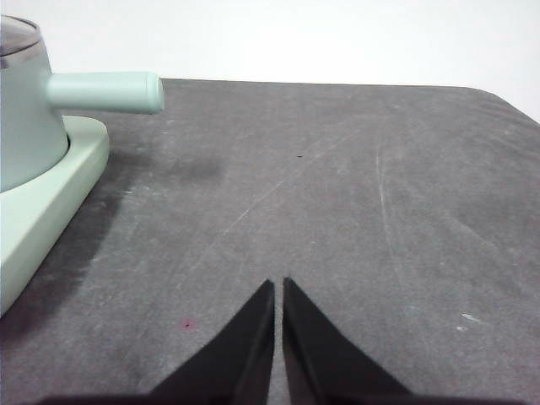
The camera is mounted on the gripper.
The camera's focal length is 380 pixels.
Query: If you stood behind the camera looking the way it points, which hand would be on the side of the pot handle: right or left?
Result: Left
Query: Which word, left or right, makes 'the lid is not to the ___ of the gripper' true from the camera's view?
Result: Right
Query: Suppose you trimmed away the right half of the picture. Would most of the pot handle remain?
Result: Yes
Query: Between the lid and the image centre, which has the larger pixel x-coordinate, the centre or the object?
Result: The centre
